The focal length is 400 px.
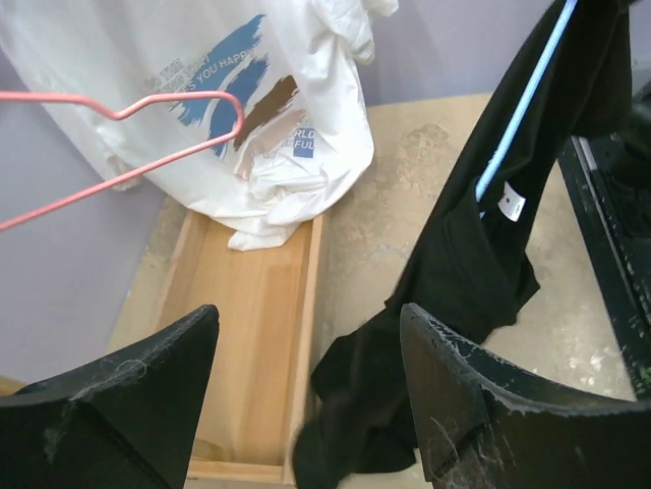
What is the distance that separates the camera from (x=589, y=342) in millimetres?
471

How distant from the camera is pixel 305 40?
0.529m

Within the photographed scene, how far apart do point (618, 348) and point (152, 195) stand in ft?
2.482

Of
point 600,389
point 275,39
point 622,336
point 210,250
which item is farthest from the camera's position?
point 210,250

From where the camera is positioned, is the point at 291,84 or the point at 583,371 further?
the point at 291,84

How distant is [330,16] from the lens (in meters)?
0.498

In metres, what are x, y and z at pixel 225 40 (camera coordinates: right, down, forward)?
(-0.143, -0.280, 0.531)

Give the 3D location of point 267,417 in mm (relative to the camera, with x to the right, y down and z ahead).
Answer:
(-80, 211, 493)

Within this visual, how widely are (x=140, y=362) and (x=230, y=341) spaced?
1.622ft

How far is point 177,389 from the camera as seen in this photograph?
10.8 centimetres

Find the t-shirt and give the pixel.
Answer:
(478,256)

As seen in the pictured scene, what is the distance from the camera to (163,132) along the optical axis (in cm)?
58.8

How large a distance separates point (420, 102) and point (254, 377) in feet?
1.937

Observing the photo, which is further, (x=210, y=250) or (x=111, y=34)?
(x=210, y=250)

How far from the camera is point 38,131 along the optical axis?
0.522m

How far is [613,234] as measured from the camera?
53.9 cm

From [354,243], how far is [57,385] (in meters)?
0.552

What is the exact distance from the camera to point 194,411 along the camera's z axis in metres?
0.123
